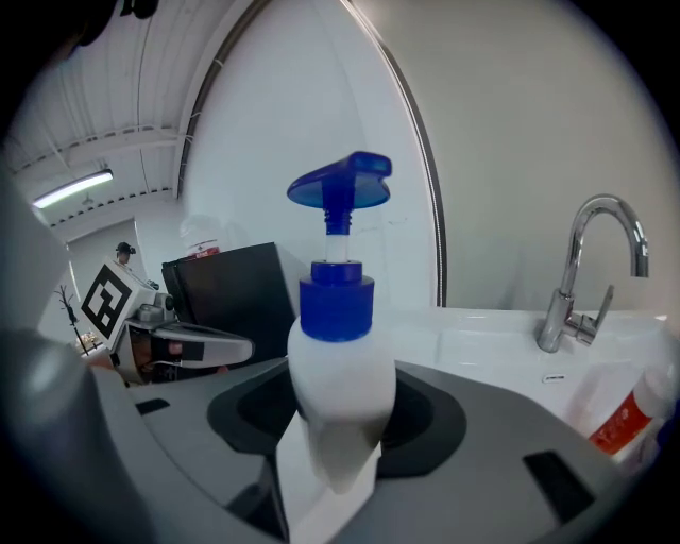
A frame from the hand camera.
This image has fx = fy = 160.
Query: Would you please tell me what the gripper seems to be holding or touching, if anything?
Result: It's unclear; a white pump bottle with a blue top is right in front of it
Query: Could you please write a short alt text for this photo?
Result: A fisheye view of a white pump bottle with a blue top in front of a gripper, beside a white sink with a chrome faucet.
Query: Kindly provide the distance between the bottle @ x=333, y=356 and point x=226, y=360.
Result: Roughly 140 mm.
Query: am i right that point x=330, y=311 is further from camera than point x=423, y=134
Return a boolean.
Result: False
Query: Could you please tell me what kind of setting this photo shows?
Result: An indoor room with a sink area
